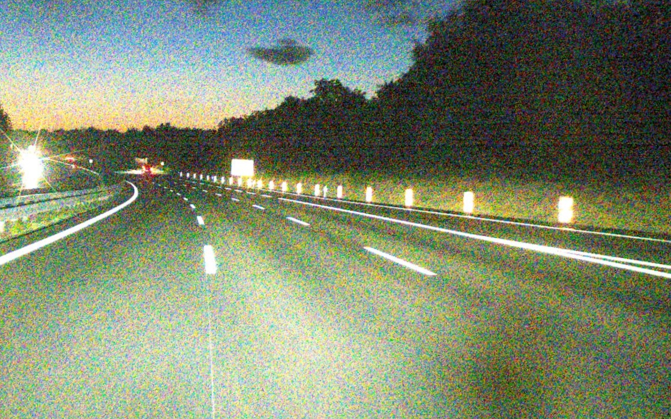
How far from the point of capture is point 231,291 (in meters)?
13.7

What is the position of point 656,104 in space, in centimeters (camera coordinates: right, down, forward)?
(1270, -400, 3962)

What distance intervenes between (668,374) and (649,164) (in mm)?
32602

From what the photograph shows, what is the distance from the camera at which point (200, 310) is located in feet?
37.6

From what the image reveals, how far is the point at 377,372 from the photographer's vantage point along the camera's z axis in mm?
7984

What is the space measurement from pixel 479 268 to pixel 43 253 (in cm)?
896

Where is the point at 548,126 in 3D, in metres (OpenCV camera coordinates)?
(9.11, -3.39, 42.50)

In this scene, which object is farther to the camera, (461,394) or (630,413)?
(461,394)

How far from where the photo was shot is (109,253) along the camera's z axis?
786 inches

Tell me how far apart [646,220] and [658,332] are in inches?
1050

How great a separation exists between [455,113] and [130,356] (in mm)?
51695

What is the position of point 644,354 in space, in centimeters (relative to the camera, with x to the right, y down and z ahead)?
(279, 125, 913)

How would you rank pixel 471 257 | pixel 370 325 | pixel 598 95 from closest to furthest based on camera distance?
1. pixel 370 325
2. pixel 471 257
3. pixel 598 95

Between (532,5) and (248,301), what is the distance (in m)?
50.6

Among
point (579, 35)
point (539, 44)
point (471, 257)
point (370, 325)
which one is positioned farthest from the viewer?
point (539, 44)

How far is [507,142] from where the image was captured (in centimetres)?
5700

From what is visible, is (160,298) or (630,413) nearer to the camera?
(630,413)

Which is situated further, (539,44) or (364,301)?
(539,44)

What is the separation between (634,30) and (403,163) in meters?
35.5

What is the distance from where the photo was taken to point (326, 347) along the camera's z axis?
9281 mm

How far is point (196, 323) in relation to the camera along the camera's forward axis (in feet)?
33.9

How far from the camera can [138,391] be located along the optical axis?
7.06m

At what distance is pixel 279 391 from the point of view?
23.7ft
